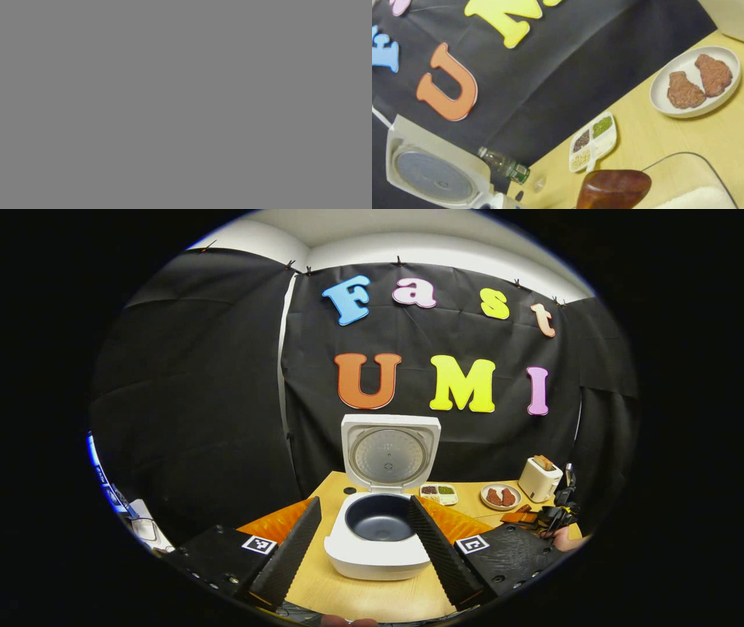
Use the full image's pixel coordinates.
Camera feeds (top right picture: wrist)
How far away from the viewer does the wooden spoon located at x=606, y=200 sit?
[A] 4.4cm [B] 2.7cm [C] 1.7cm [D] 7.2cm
[D] 7.2cm
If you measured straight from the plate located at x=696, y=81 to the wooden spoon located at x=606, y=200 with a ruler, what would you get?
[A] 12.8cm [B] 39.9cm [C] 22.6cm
[B] 39.9cm
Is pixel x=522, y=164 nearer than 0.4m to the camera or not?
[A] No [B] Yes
[A] No
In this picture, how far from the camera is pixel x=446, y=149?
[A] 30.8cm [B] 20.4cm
[A] 30.8cm
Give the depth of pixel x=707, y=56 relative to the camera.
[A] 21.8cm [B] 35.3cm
[B] 35.3cm
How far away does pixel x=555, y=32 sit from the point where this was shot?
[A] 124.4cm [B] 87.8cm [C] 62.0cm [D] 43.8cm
[C] 62.0cm
